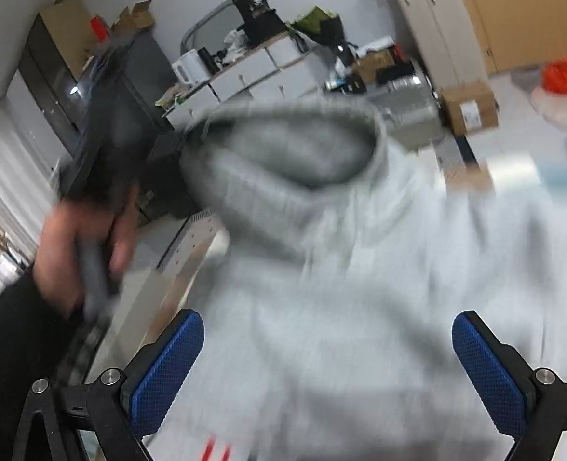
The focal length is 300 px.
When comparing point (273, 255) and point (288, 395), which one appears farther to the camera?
point (273, 255)

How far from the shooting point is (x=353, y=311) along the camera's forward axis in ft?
0.716

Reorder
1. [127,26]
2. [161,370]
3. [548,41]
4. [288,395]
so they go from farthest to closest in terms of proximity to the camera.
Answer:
1. [127,26]
2. [548,41]
3. [288,395]
4. [161,370]

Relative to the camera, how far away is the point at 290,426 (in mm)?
176

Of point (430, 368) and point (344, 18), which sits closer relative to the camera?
point (430, 368)

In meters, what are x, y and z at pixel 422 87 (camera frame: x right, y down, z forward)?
(0.507, -0.545, 0.937)

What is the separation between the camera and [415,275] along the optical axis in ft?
0.684

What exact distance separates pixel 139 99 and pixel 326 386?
181.1 cm

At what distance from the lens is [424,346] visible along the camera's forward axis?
16.4cm

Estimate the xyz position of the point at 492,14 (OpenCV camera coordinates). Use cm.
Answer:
(107.2, -119.6, 98.6)

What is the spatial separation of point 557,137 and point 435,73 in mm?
597

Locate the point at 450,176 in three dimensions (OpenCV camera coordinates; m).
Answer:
(0.214, -0.070, 0.336)

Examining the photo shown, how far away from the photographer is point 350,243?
26.3cm

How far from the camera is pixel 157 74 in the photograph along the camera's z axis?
5.305ft

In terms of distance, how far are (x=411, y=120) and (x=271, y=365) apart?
3.624 feet

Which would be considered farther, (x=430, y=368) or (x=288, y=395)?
(x=288, y=395)

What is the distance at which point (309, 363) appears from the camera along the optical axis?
0.208 meters

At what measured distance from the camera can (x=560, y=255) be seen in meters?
0.142

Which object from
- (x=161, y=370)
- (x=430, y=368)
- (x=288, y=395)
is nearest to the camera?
(x=161, y=370)

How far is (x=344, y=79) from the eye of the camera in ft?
3.562

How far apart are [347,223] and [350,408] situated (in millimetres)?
167

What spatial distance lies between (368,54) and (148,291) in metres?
1.291

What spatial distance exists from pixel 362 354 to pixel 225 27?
72.04 inches
